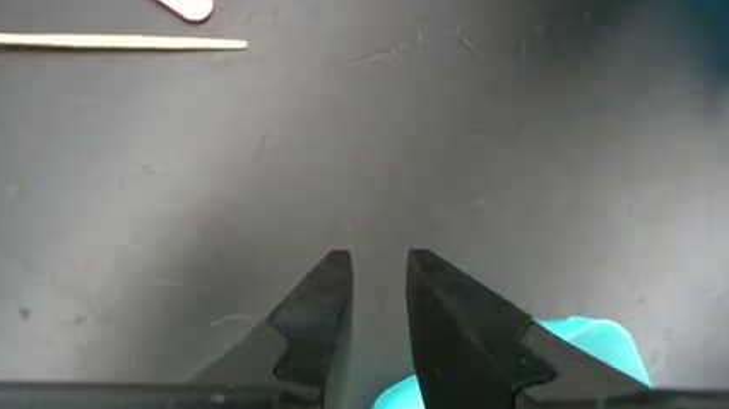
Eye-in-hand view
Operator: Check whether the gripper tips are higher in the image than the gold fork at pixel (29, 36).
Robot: No.
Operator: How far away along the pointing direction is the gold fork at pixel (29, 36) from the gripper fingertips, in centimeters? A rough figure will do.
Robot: Approx. 18 centimeters.
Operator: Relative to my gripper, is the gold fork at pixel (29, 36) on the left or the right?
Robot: Left.
